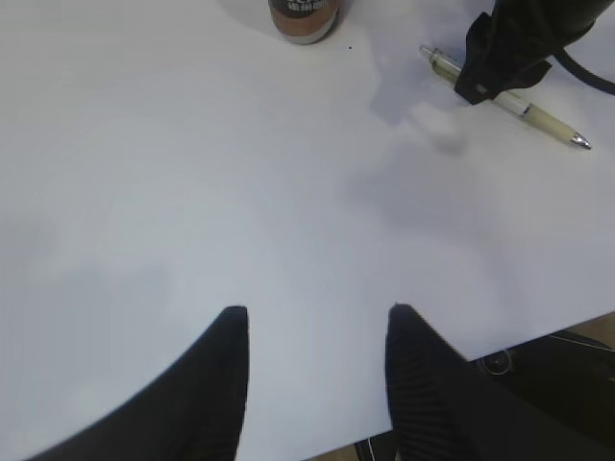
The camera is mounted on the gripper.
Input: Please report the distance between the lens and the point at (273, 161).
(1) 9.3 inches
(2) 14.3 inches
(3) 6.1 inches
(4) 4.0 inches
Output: (2)
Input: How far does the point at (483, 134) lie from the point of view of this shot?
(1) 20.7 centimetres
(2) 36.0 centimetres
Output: (2)
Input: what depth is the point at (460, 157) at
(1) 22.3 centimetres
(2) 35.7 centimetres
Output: (2)
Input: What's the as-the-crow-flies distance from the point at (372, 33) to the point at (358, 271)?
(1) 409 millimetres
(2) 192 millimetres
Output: (2)
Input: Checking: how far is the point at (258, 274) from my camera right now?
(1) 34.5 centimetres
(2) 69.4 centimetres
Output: (1)
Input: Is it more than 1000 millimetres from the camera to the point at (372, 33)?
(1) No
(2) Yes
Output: (1)
